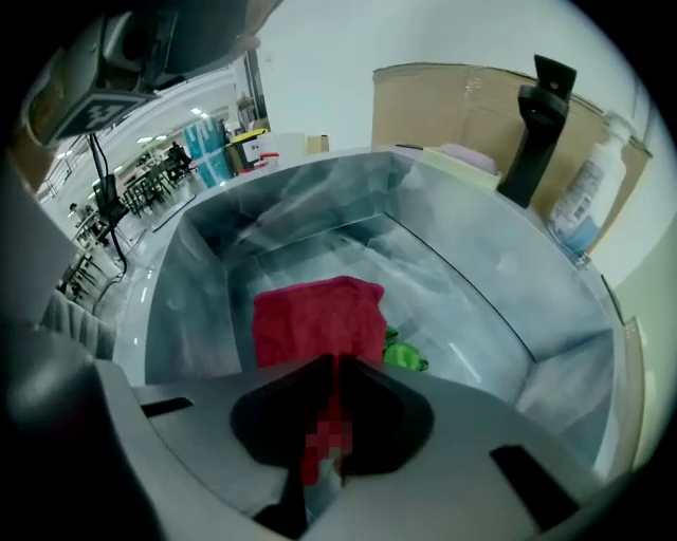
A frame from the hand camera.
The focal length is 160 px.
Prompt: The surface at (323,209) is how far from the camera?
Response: 26.5 centimetres from the camera.

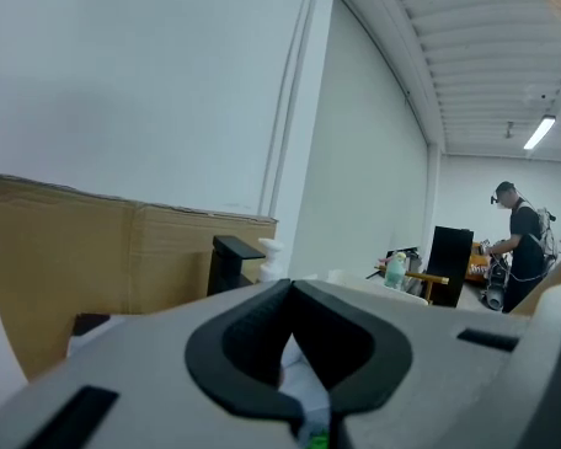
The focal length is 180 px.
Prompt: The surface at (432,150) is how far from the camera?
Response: 291.0 centimetres from the camera.

